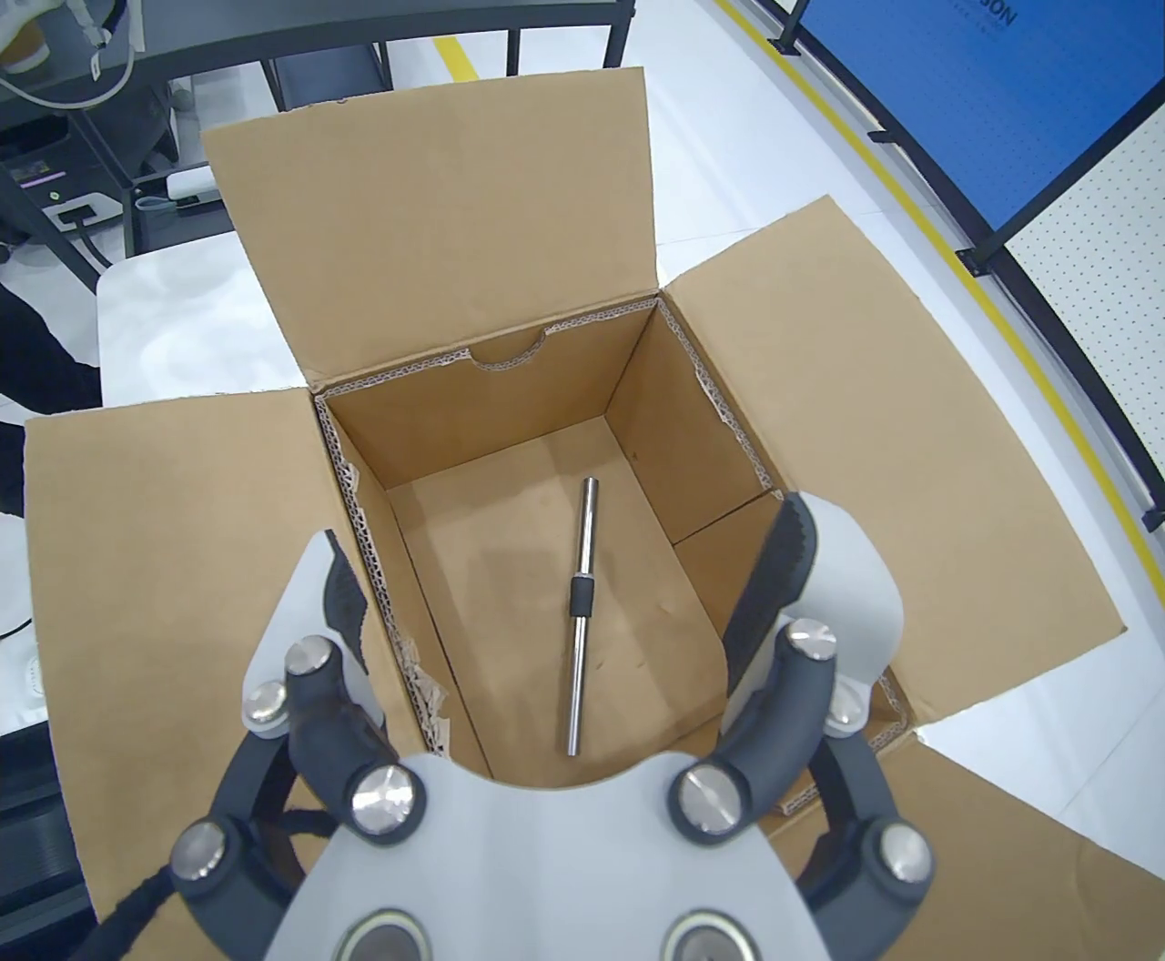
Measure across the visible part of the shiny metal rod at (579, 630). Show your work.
Real size ~ 21.6 cm
Edges: (571, 756), (589, 476)
Apparent size = sqrt((589 - 571)**2 + (756 - 476)**2) = 281 px
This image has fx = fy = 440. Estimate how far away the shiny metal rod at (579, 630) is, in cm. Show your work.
Distance from the camera = focal length * real size / apparent size = 440 * 21.6 / 281 = 33.8 cm
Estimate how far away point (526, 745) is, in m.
0.327
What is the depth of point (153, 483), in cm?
18.4
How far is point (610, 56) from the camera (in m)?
0.586
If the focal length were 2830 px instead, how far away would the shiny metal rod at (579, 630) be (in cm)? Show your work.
Distance from the camera = focal length * real size / apparent size = 2830 * 21.6 / 281 = 217.5 cm
